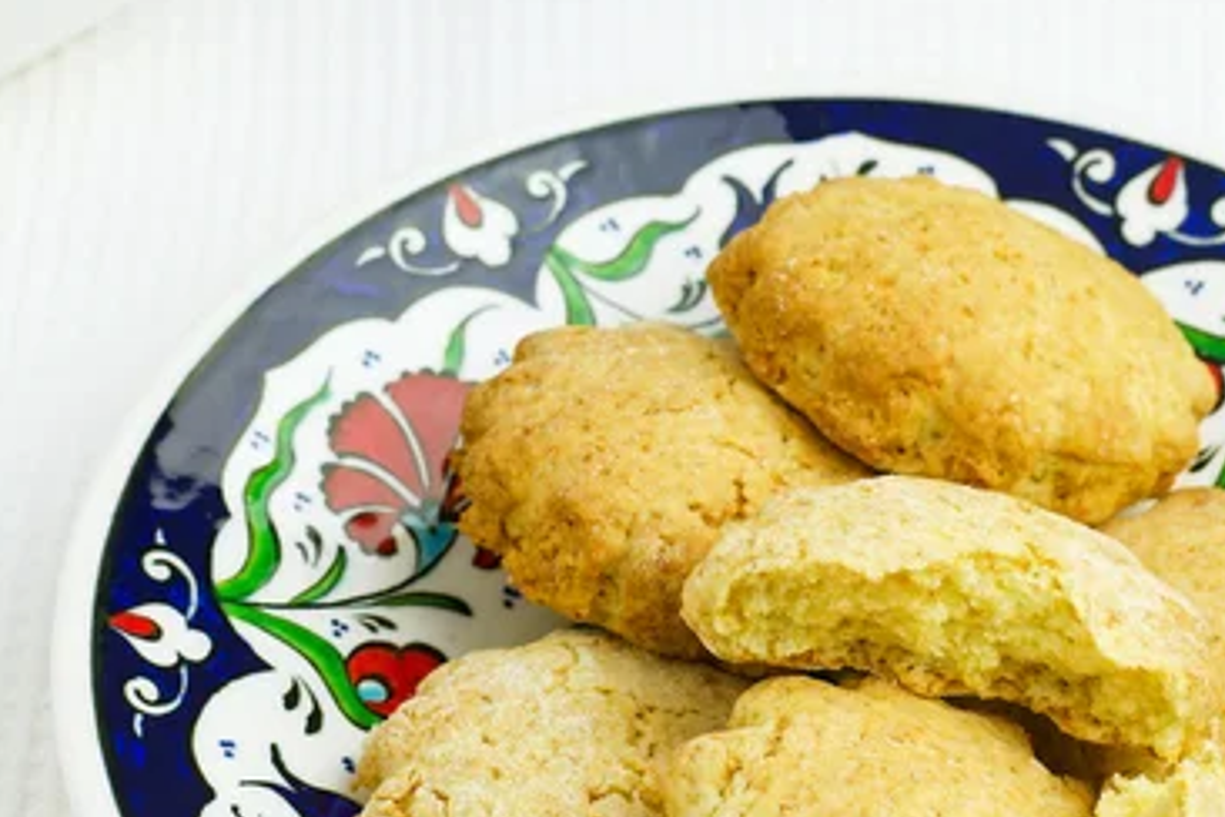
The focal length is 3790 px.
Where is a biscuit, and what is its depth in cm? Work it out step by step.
Pixel: (958, 604)
Edges: (711, 550), (1206, 657)
Size in pixels = √((1206 - 711)² + (657 - 550)²) = 506 px
Real size ≈ 5.3 cm
Depth = focal length · real size / size in pixels = 3790 · 5.3 / 506 = 39.7 cm
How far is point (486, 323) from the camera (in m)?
0.48
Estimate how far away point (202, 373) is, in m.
0.46
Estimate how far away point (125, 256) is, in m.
0.54
